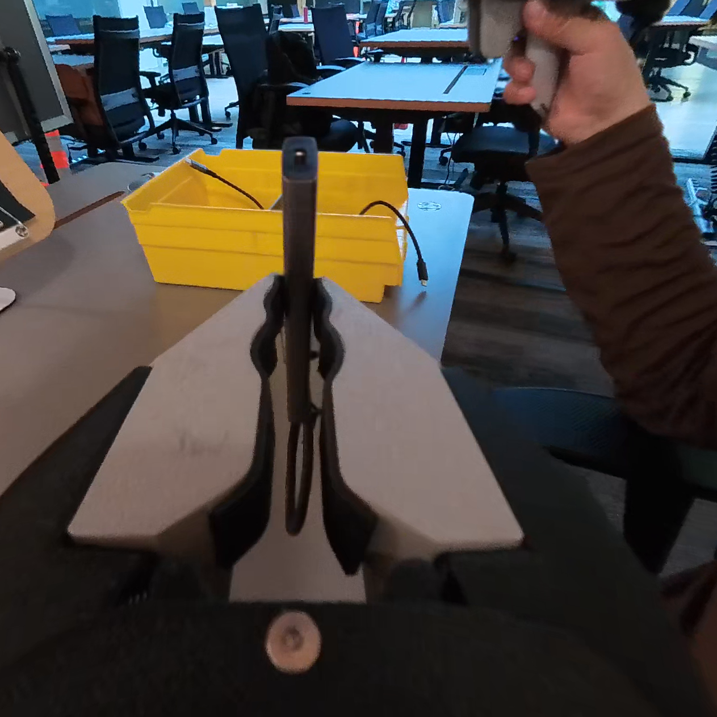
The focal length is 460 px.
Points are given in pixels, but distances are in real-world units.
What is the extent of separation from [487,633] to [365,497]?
0.076ft

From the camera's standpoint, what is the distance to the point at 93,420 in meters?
0.08

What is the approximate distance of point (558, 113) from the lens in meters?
0.40

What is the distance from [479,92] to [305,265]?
1.93 meters

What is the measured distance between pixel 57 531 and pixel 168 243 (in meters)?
0.46

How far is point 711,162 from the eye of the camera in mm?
3425

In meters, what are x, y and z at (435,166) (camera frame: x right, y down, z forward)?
(0.539, -1.449, 3.400)

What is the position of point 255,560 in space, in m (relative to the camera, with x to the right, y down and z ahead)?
(-0.063, 0.117, 0.273)

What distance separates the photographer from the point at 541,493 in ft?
0.25

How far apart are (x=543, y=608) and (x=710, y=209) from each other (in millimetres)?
3214

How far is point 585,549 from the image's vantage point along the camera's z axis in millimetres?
70

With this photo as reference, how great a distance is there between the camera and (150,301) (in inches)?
18.85

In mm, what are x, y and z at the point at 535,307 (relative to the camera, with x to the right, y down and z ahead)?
(685, -217, 1938)

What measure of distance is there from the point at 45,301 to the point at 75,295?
3.1cm

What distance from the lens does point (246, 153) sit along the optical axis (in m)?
0.59

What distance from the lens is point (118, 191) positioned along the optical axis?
74.6 cm

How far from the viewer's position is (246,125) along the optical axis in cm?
210.7
